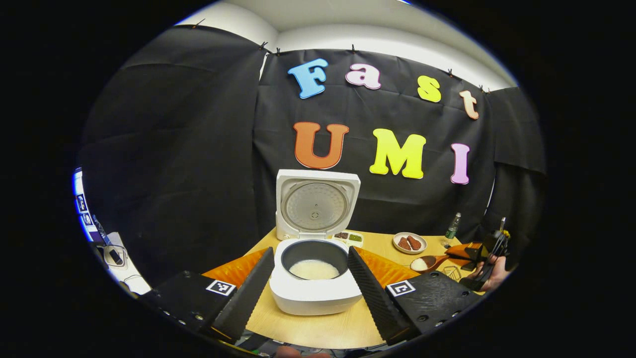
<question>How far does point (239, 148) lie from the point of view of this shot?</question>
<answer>Approx. 780 millimetres</answer>
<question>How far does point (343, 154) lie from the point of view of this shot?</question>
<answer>Approx. 849 millimetres</answer>
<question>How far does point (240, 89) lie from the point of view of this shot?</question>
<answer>Approx. 673 millimetres</answer>
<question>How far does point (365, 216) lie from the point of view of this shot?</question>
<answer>Approx. 857 millimetres</answer>
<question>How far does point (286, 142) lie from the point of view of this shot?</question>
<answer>Approx. 872 millimetres</answer>
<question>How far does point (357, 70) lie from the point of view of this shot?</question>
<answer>Approx. 720 millimetres</answer>
